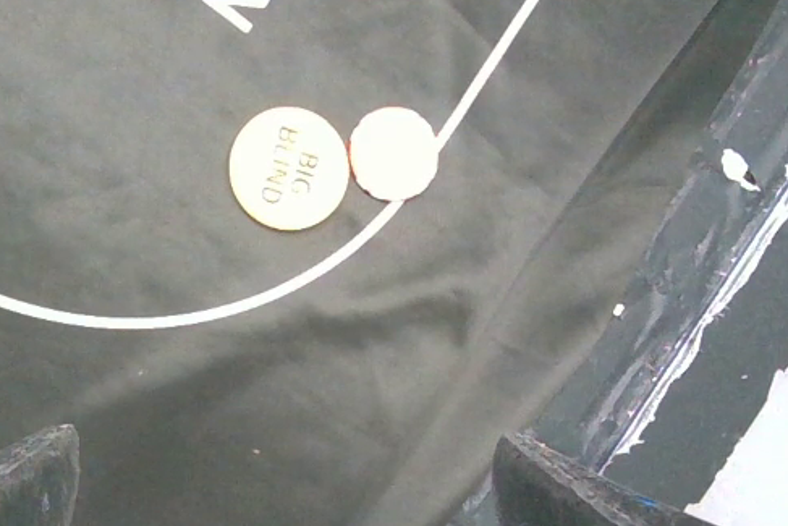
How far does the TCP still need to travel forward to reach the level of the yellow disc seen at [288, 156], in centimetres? 17.3
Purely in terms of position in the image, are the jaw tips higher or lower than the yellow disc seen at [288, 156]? lower
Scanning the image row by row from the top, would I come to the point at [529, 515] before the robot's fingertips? no
